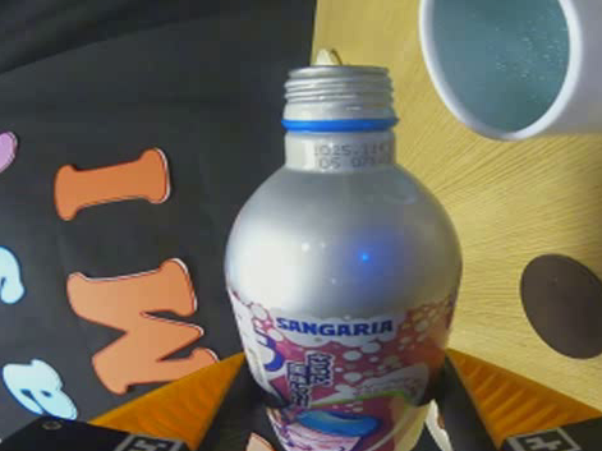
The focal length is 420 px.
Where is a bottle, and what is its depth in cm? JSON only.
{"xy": [341, 249], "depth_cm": 9.0}
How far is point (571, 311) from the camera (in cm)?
20.0
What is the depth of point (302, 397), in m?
0.105
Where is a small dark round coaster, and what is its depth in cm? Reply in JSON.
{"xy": [569, 307], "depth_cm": 20.3}
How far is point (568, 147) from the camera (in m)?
0.174
